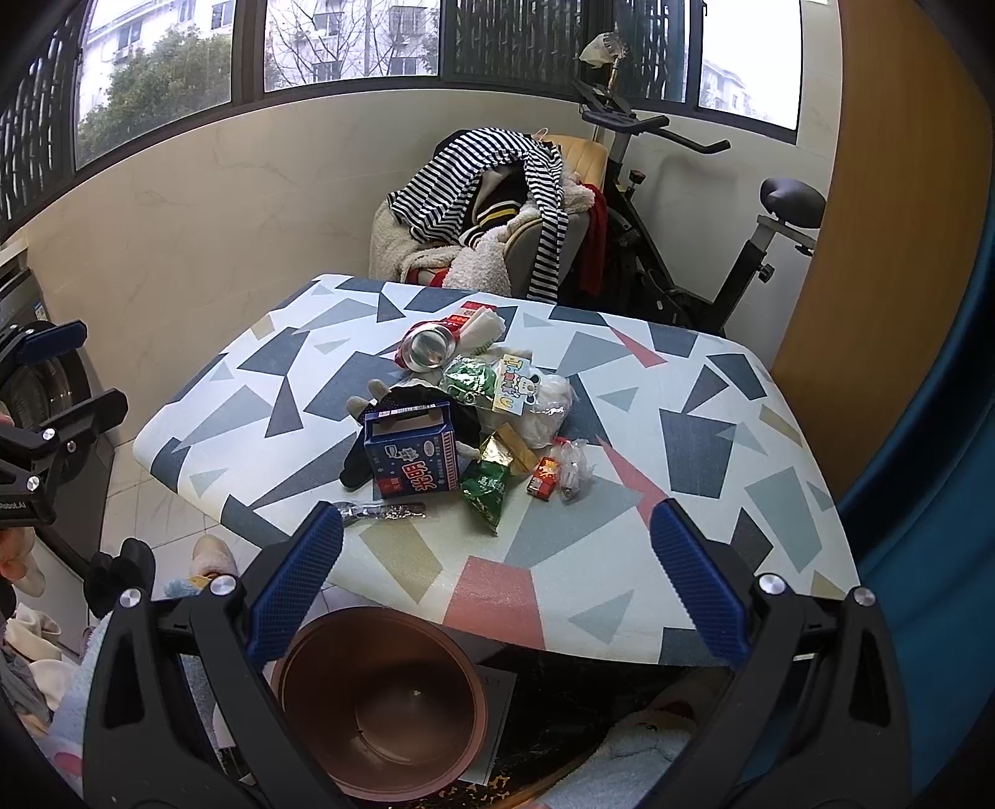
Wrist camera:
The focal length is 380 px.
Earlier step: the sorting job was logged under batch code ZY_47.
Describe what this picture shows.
A pile of packaging and other small items sits on a table covered in geometric shapes, with gripper jaws in front and an exercise bike and a clothes-covered chair near the windows.

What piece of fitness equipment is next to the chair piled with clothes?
An exercise bike

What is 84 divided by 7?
Twelve

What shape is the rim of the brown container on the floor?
The rim is round.

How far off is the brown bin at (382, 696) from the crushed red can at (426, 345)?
0.56 m

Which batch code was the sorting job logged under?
The batch code was ZY_47.

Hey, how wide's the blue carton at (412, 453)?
0.08 m

